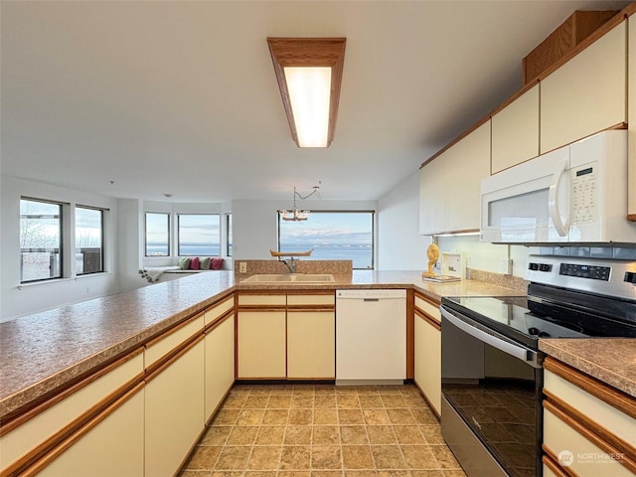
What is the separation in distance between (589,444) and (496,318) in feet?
1.71

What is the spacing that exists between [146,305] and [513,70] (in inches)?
97.1

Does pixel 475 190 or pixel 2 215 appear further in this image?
pixel 2 215

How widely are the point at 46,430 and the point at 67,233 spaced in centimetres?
698

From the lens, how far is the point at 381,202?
7355 mm

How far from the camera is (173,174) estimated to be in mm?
4598

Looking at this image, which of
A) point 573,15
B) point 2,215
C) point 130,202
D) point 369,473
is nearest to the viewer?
point 573,15

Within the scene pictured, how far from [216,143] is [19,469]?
2887mm

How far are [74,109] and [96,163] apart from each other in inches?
77.2

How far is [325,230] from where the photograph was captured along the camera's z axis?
8430mm

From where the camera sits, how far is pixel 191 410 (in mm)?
1594

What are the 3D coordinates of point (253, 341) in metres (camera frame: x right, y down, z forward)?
(-0.55, 0.88, 2.45)

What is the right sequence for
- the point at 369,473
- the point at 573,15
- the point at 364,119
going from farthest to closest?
1. the point at 364,119
2. the point at 369,473
3. the point at 573,15

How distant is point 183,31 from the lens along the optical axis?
1395mm

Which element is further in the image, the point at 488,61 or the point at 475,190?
the point at 475,190

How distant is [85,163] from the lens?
3.90 meters

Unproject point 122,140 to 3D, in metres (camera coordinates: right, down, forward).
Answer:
(-2.03, -1.02, 2.99)

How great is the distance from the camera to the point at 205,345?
5.90ft

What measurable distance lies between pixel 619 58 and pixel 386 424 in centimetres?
222

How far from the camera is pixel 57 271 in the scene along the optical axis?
5930 mm

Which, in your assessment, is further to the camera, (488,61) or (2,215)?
(2,215)

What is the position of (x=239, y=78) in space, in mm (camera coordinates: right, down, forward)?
(-489, -1006, 1802)

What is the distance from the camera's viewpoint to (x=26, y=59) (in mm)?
1633
